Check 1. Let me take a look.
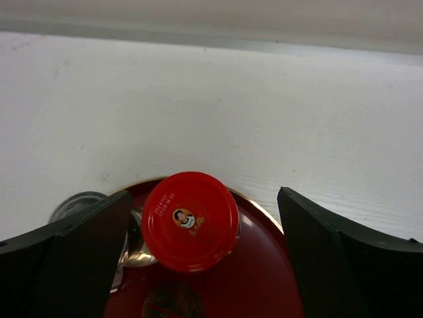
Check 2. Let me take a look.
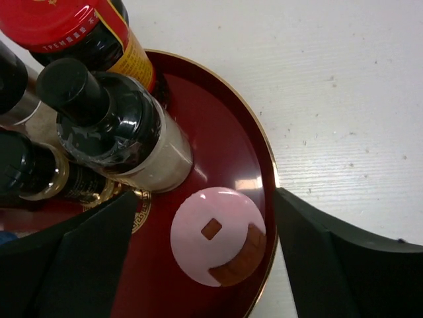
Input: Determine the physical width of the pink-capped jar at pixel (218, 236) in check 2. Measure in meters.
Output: Around 0.080 m.
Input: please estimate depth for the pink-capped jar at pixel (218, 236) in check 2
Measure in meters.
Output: Around 0.215 m.
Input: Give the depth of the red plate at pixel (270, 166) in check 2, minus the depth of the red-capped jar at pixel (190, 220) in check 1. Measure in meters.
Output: 0.047 m.
